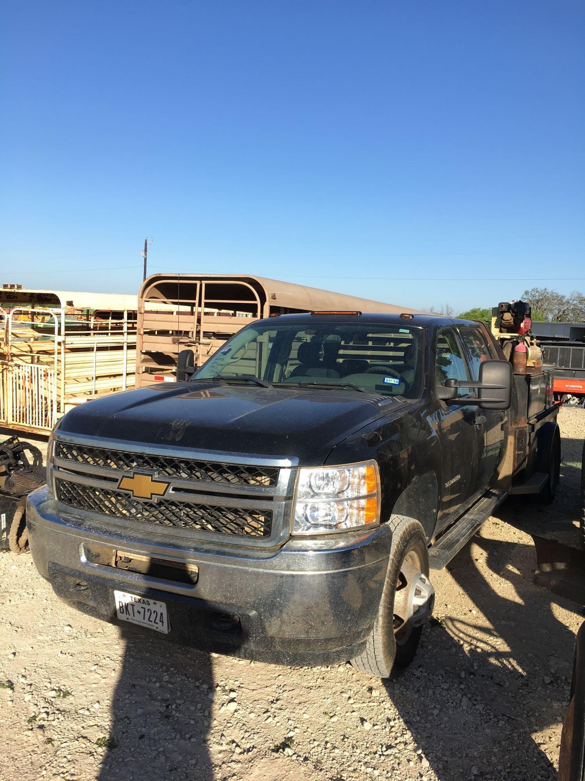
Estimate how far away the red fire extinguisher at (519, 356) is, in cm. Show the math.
Edge pixels: (520, 341), (518, 374)
True size ≈ 34.2 cm
Size in the image = √((520 - 518)² + (374 - 341)²) = 33 px
Focal length ≈ 600 px
Distance = focal length × true size / size in the image = 600 × 34.2 / 33 = 621.8 cm
